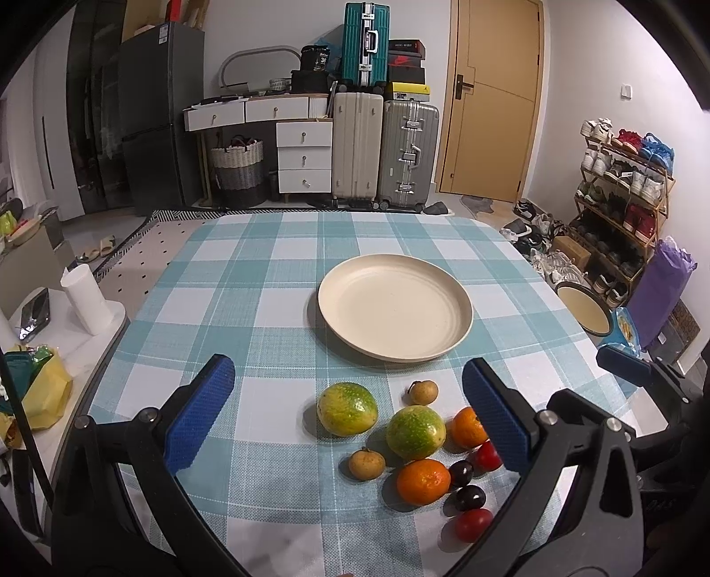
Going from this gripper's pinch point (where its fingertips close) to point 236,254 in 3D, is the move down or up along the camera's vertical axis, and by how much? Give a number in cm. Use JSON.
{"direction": "up", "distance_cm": 7.7}

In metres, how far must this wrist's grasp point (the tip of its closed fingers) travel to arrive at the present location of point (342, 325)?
0.195

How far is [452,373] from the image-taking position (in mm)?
275

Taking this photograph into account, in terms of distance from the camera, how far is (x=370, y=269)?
407mm

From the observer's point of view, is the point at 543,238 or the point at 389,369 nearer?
the point at 389,369

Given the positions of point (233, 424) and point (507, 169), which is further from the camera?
point (507, 169)

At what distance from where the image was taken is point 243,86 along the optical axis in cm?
154.0

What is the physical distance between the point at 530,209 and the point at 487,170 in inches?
20.44

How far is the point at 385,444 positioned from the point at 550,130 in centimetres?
268.8

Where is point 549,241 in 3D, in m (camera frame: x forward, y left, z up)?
(1.471, -1.359, 0.250)

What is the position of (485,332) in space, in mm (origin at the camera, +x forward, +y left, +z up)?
(325, -182, -72)

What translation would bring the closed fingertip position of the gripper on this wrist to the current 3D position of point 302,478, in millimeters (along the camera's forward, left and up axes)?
(51, 38, -133)

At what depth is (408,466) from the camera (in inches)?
6.83

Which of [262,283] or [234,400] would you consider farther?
[262,283]

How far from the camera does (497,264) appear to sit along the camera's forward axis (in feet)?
1.519

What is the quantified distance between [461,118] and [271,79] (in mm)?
1507

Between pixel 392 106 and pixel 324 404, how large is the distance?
165.4 centimetres

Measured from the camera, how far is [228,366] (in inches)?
4.11

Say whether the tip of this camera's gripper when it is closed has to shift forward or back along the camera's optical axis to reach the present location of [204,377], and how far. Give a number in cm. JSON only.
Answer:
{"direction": "back", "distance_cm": 4.3}

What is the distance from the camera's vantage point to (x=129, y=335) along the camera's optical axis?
28.0cm

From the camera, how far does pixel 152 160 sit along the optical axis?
4.636 ft

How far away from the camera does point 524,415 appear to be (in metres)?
0.067

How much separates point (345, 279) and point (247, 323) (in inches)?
5.80

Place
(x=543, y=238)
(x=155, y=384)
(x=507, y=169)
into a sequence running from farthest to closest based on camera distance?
1. (x=507, y=169)
2. (x=543, y=238)
3. (x=155, y=384)

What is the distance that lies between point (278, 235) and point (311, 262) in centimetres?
11.5

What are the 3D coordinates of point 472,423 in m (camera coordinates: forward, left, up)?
(0.195, -0.108, -0.126)

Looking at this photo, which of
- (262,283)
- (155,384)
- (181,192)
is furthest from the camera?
(181,192)
